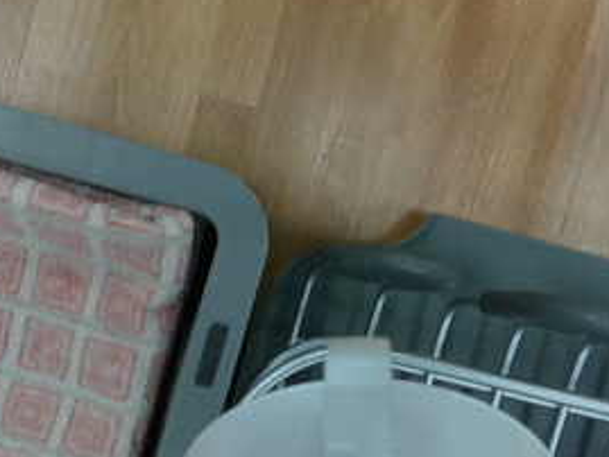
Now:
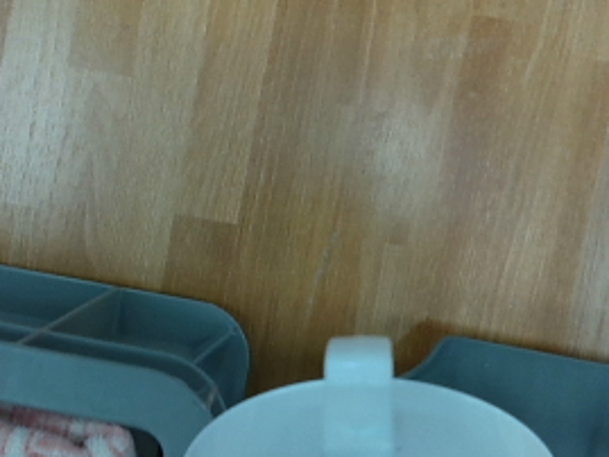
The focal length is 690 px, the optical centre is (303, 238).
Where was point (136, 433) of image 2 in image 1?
[197, 218]
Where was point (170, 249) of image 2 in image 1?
[195, 124]
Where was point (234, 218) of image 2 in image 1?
[254, 101]
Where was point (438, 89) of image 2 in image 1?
[443, 0]
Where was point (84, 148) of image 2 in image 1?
[123, 24]
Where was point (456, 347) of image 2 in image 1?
[444, 223]
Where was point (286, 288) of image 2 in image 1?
[296, 168]
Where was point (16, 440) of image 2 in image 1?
[98, 210]
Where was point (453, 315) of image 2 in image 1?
[440, 204]
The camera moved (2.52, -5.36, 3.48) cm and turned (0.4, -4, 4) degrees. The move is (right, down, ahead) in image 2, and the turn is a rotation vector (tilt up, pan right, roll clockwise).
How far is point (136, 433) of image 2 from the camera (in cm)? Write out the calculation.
Match in image 1: (197, 218)
Lens distortion: small
With the camera's turn undone = (197, 218) rotated by (-0.4, 4, -4) degrees = (245, 229)
Disparity in y = 229 - 433 = -204 px
Pixels from centre = 229 - 238 = -9 px
Depth = (focal length * move down - pixels from centre * move ahead) / disparity = (690 * (-5.36) - (-9) * 3.48) / (-204) = (-3698.4 - (-31.32)) / (-204) = -3667.08 / (-204) = 18.0 cm
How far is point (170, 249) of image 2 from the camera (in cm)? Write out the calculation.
Match in image 1: (195, 124)
Lens distortion: small
With the camera's turn undone = (195, 124) rotated by (-0.4, 4, -4) degrees = (237, 136)
Disparity in y = 136 - 249 = -113 px
Pixels from centre = 136 - 238 = -102 px
Depth = (focal length * move down - pixels from centre * move ahead) / disparity = (690 * (-5.36) - (-102) * 3.48) / (-113) = (-3698.4 - (-354.96)) / (-113) = -3343.44 / (-113) = 29.6 cm
